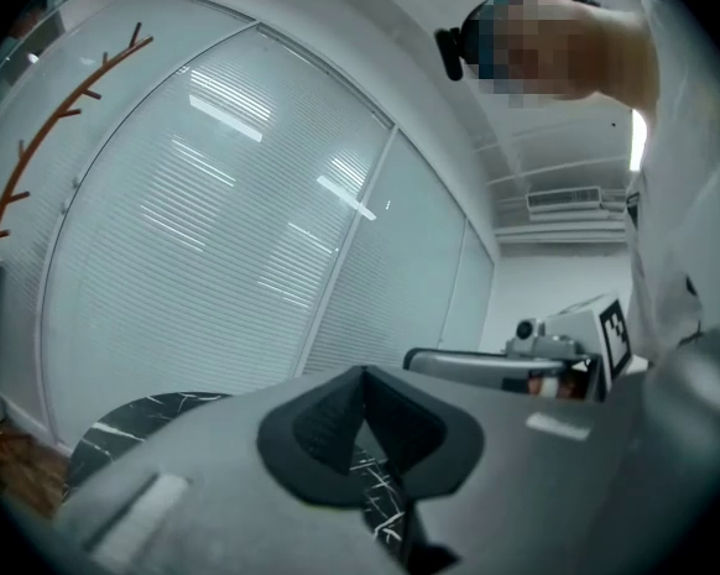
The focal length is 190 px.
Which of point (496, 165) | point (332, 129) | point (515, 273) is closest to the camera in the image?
point (332, 129)

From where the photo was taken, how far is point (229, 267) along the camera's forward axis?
59.9 cm

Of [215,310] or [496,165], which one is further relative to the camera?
[496,165]

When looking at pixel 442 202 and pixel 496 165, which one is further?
pixel 496 165

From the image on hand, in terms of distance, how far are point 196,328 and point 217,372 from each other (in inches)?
7.61

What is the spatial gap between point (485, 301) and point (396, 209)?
1860 mm

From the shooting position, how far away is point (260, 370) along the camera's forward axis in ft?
2.251

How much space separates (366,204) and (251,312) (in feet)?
2.490

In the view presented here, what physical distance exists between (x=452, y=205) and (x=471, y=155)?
1.041m

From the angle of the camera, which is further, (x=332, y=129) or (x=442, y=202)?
(x=442, y=202)

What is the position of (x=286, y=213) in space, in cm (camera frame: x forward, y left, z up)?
(70.6, 30.6, 30.8)

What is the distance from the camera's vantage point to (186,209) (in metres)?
0.479

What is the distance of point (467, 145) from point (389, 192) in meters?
1.676

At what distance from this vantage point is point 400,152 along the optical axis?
1.066 m

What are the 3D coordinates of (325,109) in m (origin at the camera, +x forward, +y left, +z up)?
(0.741, 0.172, 0.948)

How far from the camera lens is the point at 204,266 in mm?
545

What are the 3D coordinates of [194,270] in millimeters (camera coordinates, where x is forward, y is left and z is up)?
(525, 586, 55)

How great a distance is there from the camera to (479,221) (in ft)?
6.100

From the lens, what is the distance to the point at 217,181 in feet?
1.736

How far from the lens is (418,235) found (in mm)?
1210

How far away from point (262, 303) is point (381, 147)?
3.618 feet

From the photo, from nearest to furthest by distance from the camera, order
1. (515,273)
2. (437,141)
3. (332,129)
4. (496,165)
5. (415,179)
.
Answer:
(332,129) → (415,179) → (437,141) → (496,165) → (515,273)

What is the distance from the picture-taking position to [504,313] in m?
2.113
